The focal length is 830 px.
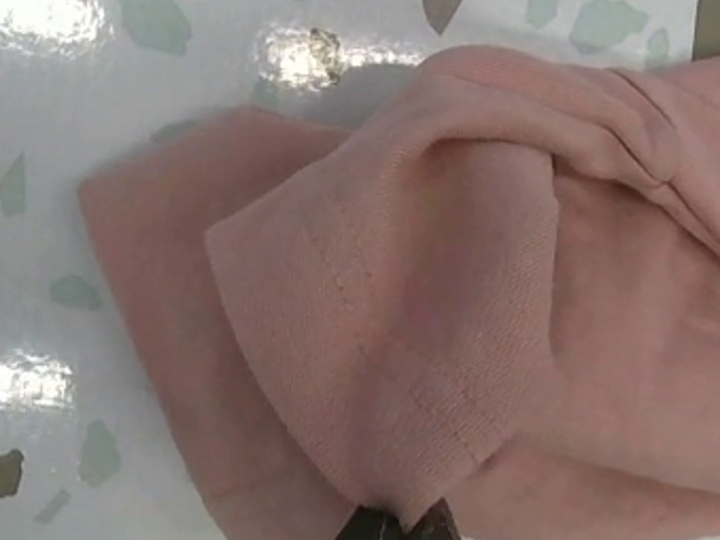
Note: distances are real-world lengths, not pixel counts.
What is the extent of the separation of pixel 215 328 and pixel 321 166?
0.049 meters

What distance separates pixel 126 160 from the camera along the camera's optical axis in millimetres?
198

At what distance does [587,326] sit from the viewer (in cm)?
19.3

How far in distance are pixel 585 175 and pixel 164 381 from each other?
0.356 feet

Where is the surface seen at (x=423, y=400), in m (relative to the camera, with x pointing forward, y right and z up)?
(0.140, 0.011, -0.022)

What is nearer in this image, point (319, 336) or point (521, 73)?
point (319, 336)

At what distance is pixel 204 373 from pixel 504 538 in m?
0.091

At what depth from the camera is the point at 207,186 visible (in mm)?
186

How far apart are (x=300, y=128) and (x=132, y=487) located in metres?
0.099

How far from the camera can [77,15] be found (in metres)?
0.191

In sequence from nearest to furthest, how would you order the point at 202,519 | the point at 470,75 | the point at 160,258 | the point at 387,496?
the point at 387,496
the point at 470,75
the point at 160,258
the point at 202,519

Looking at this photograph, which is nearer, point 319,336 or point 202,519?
point 319,336

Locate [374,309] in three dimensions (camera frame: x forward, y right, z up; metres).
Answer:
(0.149, 0.003, -0.007)

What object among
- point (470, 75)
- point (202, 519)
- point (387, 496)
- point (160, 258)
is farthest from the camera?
point (202, 519)

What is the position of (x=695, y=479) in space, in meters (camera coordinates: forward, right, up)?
(0.206, 0.089, -0.055)

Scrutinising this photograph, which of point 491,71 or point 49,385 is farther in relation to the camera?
point 49,385

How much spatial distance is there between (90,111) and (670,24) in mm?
147

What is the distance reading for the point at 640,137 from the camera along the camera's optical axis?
0.591 feet

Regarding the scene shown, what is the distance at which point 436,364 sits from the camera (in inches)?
5.59

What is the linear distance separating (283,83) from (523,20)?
0.062m

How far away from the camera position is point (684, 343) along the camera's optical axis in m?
0.204

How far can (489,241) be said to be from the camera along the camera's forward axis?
0.492 feet

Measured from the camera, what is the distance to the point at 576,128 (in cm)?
17.4
